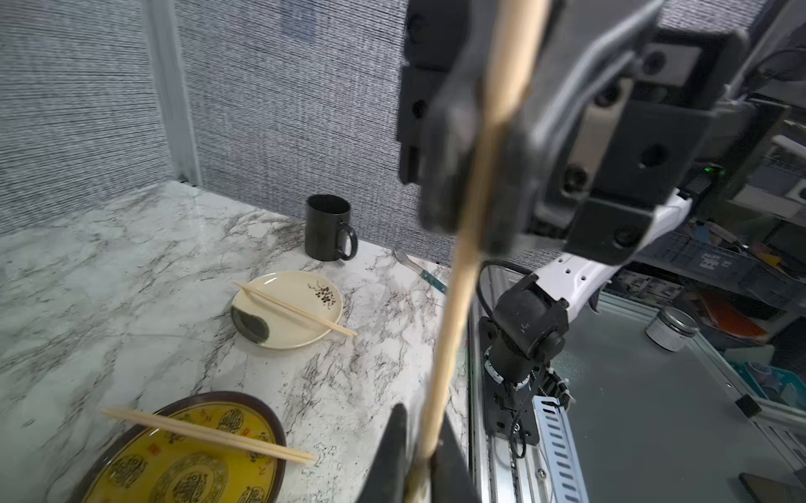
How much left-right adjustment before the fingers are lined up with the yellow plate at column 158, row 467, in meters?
0.223 m to the left
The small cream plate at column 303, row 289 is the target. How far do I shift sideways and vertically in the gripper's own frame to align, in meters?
0.175 m to the left / 0.161 m down
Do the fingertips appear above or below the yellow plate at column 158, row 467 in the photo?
above
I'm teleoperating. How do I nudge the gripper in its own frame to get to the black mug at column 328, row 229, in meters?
0.147 m to the left / 0.097 m down / 0.401 m forward
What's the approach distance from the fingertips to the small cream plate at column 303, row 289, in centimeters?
32.1 cm
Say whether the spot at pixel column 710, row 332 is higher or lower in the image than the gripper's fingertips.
higher
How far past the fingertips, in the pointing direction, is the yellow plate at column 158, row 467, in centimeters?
7.9 cm
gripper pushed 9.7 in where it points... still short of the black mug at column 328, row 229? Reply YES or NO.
YES
